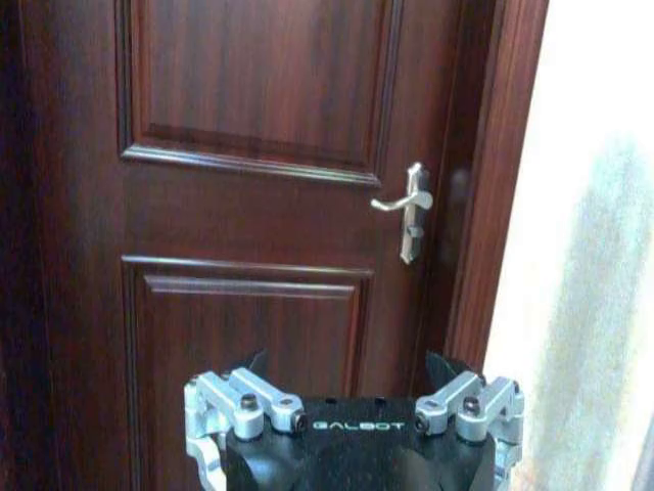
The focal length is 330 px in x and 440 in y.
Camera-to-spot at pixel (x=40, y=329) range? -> 21.5 inches.
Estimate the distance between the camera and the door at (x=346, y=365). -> 27.9 inches.
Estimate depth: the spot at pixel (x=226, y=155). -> 22.7 inches.
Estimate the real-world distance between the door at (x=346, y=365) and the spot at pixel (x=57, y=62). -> 24.9 inches.
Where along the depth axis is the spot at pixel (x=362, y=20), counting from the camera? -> 22.9 inches.
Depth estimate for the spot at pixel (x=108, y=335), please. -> 23.3 inches.
